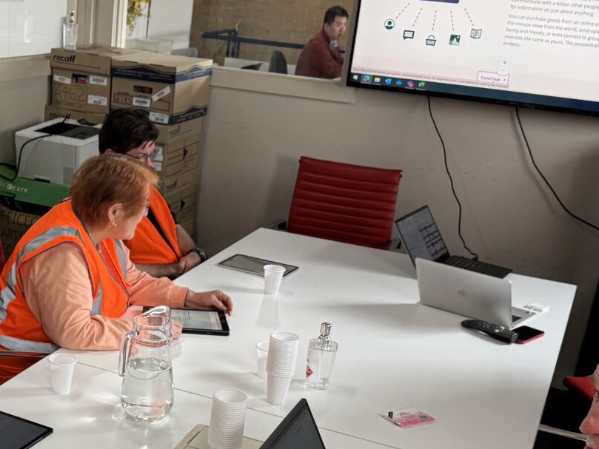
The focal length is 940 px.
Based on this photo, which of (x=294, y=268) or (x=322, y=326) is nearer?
(x=322, y=326)

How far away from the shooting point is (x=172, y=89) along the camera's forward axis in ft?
16.5

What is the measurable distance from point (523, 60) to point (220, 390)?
9.82 feet

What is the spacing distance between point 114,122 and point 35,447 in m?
1.98

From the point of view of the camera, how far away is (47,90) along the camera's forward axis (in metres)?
5.23

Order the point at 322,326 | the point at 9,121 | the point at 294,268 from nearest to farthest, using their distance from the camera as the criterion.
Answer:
1. the point at 322,326
2. the point at 294,268
3. the point at 9,121

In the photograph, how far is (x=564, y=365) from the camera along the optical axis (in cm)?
529

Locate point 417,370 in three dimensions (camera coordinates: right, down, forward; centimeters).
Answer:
(36, 46, 300)

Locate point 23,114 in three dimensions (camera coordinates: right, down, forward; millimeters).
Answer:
(-1480, -601, 4997)

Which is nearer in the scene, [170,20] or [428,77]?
[428,77]

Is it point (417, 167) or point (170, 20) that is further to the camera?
point (170, 20)

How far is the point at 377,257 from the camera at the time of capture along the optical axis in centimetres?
430

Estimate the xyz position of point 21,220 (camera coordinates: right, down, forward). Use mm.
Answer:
(-1387, -33, 4596)

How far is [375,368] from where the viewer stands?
2973mm

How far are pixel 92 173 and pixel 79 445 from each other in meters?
1.07

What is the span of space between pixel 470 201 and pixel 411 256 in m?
1.40

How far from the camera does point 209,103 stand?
5.58m

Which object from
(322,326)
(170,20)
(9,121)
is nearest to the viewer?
(322,326)

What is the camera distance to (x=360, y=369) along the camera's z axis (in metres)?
2.95

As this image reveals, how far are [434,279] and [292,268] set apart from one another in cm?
64

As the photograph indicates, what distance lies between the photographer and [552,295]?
13.4 feet

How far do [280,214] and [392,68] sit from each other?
40.7 inches

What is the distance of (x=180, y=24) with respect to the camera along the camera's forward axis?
8.41 m
